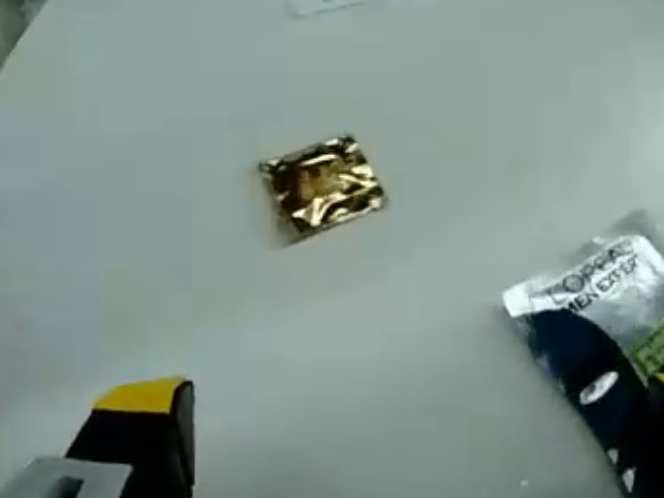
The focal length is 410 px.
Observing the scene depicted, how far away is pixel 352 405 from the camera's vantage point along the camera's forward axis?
170 millimetres

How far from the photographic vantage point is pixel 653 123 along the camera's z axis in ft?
0.77

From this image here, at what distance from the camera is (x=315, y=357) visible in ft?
0.60

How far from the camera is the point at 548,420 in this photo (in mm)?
151

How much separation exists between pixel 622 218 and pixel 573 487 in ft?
0.52

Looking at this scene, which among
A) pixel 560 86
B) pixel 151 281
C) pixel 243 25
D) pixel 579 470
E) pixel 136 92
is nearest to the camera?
pixel 579 470

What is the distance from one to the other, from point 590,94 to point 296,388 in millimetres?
298

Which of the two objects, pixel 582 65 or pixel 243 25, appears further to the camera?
pixel 243 25

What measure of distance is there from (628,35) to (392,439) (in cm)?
45.5

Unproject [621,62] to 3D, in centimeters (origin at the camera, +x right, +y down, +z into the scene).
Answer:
(26.8, -17.5, 28.0)

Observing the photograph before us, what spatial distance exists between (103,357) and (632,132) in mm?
381

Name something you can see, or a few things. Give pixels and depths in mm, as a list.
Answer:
- pouch (642, 344): 154 mm
- gold sachet (321, 186): 233 mm

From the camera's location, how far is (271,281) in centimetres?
20.6

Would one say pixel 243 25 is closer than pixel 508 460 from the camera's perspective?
No

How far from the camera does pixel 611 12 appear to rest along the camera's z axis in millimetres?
335

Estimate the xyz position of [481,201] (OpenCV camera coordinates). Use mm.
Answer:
(84, -26, 216)

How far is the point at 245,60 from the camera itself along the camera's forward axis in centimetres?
31.6

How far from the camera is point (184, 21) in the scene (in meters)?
0.38
